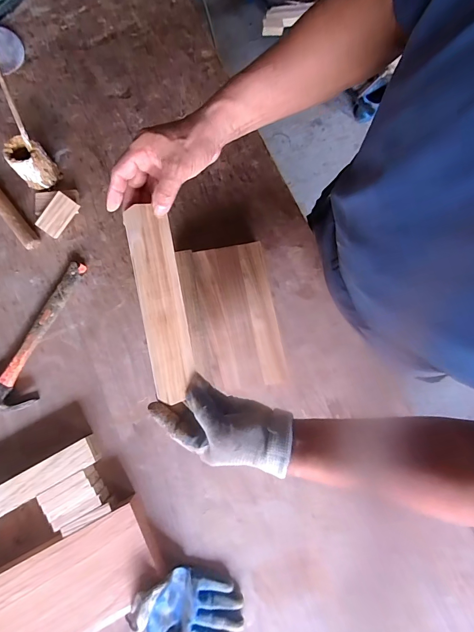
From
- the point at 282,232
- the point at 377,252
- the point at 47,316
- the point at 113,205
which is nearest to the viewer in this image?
the point at 377,252

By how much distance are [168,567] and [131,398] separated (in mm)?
264

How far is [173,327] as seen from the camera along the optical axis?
0.432m

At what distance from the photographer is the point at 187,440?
1.468 ft

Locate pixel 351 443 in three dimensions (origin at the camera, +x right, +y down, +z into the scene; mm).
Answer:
(127, 141, 406)

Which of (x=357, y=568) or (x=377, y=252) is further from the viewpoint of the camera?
(x=357, y=568)

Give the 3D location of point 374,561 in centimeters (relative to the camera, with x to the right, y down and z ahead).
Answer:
(22.3, 40.1, 61.2)

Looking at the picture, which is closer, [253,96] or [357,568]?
[253,96]

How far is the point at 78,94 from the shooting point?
674 mm

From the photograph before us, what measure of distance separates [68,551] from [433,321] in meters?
0.603

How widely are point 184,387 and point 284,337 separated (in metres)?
0.271

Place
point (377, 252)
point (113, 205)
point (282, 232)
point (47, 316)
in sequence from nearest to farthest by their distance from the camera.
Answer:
point (377, 252), point (113, 205), point (47, 316), point (282, 232)

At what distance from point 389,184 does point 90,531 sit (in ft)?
2.042

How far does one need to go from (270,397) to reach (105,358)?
12.24 inches

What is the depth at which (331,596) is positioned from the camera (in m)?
0.609

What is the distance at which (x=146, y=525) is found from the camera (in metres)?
0.580

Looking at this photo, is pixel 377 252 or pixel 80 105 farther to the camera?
pixel 80 105

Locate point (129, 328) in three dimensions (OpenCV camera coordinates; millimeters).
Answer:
(-206, 21, 636)

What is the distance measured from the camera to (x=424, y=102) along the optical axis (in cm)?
24.4

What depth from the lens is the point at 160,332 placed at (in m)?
0.430

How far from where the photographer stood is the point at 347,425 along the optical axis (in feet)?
1.392

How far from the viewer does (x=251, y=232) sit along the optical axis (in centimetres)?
67.2

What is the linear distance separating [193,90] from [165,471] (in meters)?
0.764
